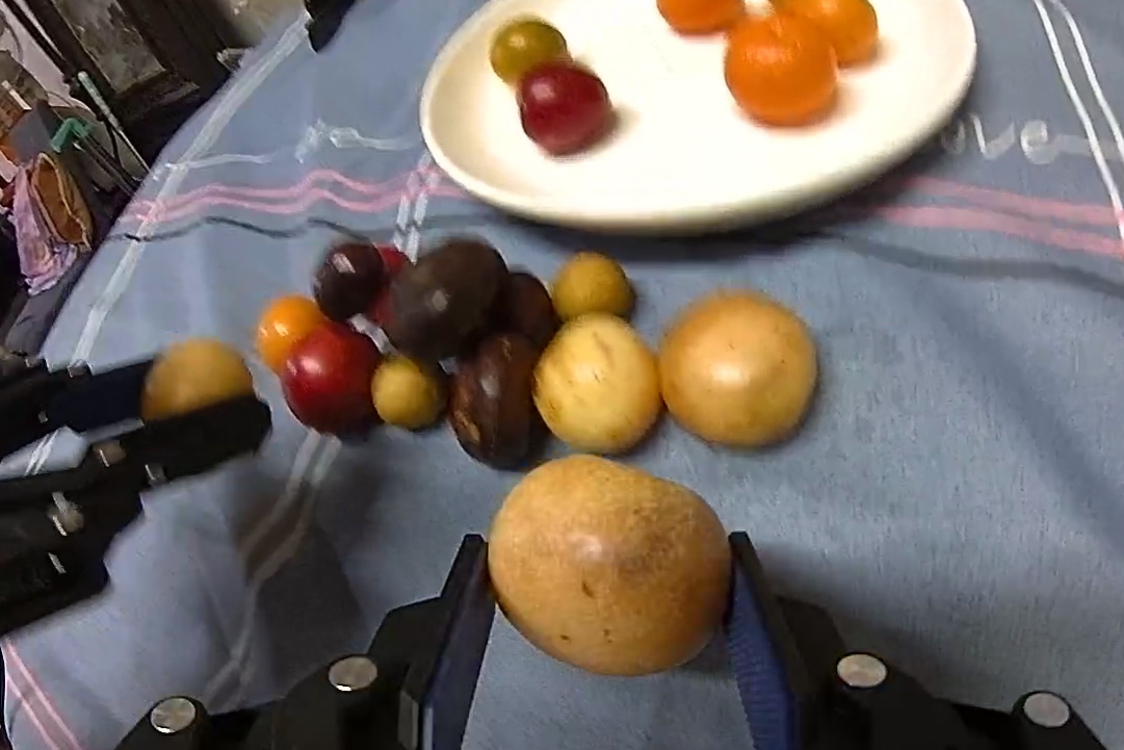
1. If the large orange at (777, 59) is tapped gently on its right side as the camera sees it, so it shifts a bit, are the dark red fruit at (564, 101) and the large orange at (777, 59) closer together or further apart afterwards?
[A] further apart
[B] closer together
B
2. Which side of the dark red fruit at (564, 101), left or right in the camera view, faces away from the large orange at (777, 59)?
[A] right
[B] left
B
